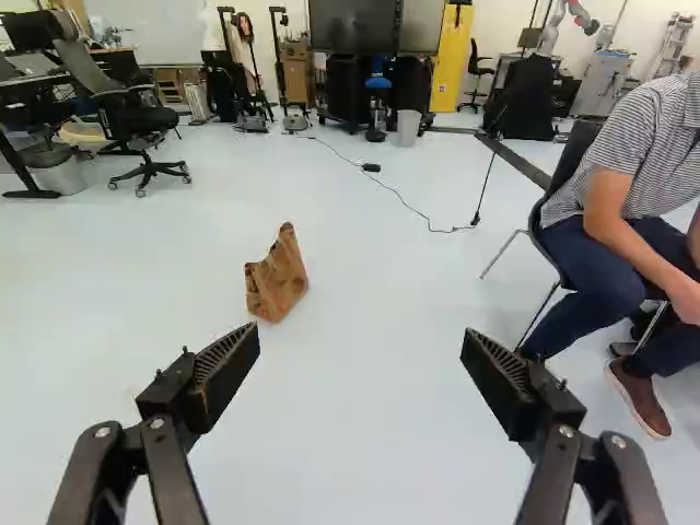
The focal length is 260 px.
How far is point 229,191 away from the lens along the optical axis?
238.7 centimetres

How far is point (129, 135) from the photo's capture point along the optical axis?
1994 millimetres

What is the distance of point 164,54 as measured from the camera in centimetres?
513.6

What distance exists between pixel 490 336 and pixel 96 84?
3193 mm

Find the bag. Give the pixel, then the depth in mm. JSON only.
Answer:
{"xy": [277, 276], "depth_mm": 1227}

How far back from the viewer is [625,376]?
106.0cm

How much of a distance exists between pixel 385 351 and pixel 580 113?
675.4 cm

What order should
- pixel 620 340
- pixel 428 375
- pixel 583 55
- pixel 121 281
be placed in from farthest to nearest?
pixel 583 55
pixel 121 281
pixel 620 340
pixel 428 375

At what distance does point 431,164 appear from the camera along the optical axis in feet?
10.018

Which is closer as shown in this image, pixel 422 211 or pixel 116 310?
pixel 116 310

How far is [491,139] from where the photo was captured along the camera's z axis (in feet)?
13.083

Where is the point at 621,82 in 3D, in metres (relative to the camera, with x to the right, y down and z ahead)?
(4.987, -3.659, 4.692)

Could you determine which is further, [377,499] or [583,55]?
[583,55]

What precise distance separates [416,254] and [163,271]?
155.8 centimetres

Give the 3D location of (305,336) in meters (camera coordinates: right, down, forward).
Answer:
(-0.256, 0.289, 1.213)

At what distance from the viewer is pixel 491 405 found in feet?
0.466

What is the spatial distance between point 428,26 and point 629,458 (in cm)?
529.4

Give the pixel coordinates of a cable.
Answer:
(404, 202)

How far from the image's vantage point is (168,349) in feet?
3.746
